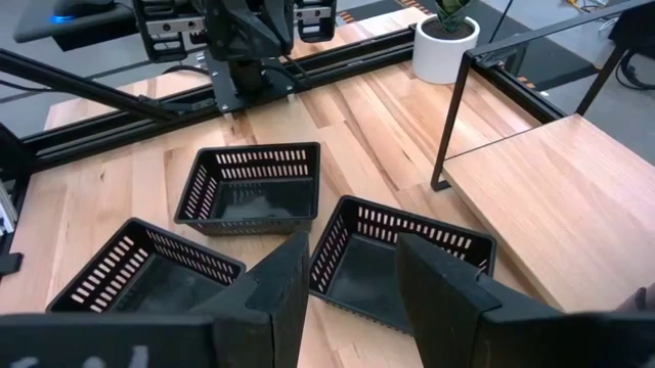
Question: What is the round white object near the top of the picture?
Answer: A plant pot

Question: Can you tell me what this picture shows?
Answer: Three empty black plastic baskets sit on a light wooden table in front of a gripper, with a potted plant, a wooden shelf and black robotic equipment around them.

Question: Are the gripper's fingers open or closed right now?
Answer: Open

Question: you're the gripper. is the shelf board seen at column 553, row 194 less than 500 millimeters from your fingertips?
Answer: yep

